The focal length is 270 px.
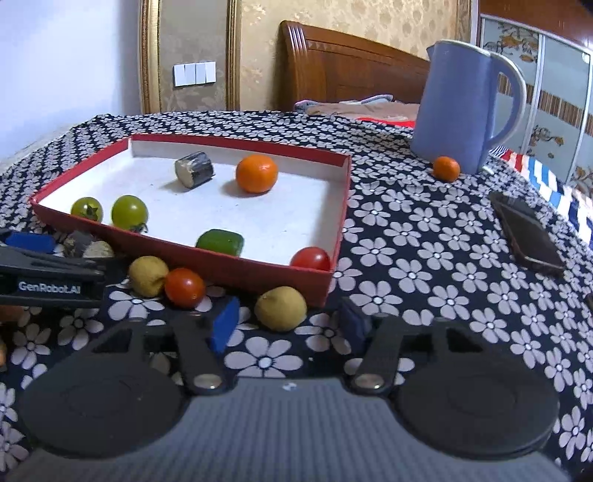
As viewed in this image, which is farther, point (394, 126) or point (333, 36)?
point (333, 36)

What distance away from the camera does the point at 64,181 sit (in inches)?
9.91

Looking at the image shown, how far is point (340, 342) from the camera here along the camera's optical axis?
14.6 centimetres

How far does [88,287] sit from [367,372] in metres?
0.14

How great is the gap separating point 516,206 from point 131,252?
464 millimetres

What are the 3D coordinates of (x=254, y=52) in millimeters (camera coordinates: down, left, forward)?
(-820, 153, 1048)

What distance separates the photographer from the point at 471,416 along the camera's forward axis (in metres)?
0.04

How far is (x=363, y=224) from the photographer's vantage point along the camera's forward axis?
250mm

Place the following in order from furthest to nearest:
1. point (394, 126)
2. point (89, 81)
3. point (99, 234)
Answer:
point (89, 81) → point (394, 126) → point (99, 234)

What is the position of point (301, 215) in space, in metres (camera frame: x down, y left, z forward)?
(-0.018, -0.013, 0.256)

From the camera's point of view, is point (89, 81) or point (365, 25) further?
point (365, 25)

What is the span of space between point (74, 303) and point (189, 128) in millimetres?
489

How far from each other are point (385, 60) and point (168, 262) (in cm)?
179.2

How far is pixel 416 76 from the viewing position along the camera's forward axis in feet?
5.34

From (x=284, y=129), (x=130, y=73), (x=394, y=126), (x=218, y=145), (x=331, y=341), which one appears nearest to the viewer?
(x=331, y=341)

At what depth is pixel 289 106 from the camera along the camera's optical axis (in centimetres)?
120.1

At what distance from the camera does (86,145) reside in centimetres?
45.8

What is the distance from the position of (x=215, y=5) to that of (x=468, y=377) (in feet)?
4.14

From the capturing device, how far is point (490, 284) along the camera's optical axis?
18.8 centimetres

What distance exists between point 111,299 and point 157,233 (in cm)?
8.1

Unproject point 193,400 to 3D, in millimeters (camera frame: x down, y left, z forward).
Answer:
(36, 20, 49)

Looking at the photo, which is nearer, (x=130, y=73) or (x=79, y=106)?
(x=79, y=106)

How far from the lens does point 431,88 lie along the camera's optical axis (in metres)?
0.40
